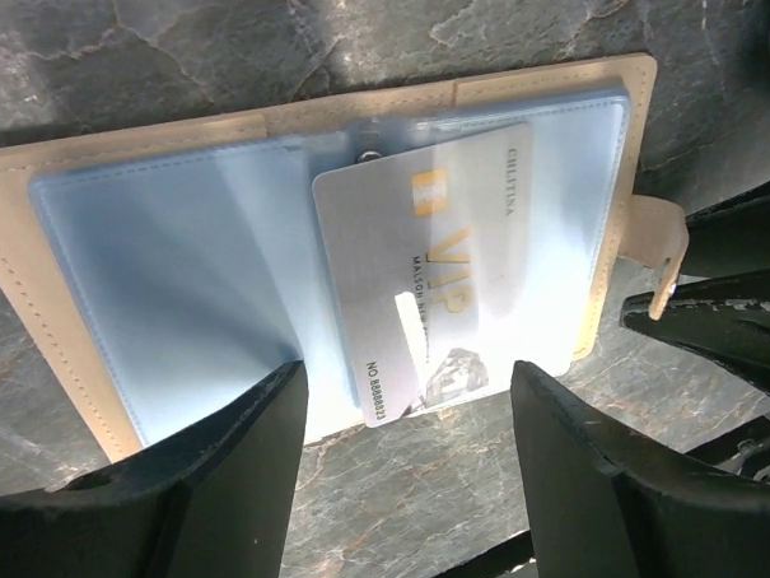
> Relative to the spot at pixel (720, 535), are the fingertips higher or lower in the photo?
higher
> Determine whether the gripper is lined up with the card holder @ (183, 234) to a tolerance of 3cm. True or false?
false
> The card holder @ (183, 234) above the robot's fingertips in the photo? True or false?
true
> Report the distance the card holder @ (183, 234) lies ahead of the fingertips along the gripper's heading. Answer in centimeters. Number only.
1.1
